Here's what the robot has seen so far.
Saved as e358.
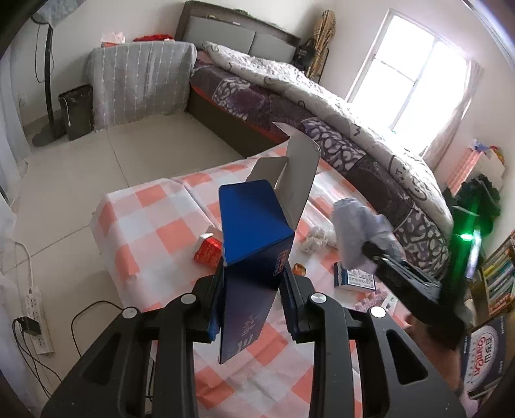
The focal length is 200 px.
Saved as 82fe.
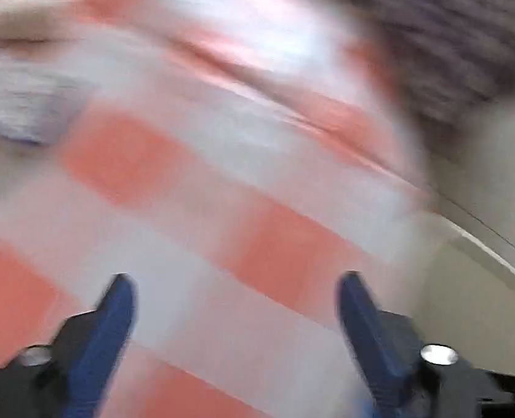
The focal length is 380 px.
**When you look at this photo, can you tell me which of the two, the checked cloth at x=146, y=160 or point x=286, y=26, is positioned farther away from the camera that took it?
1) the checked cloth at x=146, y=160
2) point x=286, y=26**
2) point x=286, y=26

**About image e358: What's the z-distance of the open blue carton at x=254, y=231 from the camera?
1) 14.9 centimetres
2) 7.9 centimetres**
2) 7.9 centimetres

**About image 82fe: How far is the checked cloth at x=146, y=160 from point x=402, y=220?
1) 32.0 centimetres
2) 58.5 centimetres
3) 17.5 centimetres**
3) 17.5 centimetres

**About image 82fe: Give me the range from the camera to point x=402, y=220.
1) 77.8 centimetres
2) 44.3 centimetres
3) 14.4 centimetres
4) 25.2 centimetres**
4) 25.2 centimetres

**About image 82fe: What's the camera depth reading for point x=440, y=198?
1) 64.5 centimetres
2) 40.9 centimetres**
1) 64.5 centimetres

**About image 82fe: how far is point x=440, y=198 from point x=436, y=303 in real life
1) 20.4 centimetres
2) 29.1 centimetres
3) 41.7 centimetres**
3) 41.7 centimetres

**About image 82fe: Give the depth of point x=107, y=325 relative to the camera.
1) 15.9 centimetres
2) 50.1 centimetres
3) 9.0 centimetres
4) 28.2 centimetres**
3) 9.0 centimetres

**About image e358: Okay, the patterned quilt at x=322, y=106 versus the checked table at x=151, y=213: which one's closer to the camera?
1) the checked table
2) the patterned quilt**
1) the checked table

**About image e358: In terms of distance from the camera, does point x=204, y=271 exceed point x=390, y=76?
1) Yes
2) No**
2) No

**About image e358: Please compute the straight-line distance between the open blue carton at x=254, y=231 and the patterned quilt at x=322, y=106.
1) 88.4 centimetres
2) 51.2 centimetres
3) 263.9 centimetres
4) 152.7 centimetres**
1) 88.4 centimetres

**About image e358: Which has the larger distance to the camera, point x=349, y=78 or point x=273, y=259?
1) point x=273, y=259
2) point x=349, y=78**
2) point x=349, y=78

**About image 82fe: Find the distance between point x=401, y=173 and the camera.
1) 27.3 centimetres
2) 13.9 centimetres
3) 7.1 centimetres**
1) 27.3 centimetres

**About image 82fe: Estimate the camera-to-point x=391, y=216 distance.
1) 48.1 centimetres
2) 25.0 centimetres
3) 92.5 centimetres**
2) 25.0 centimetres

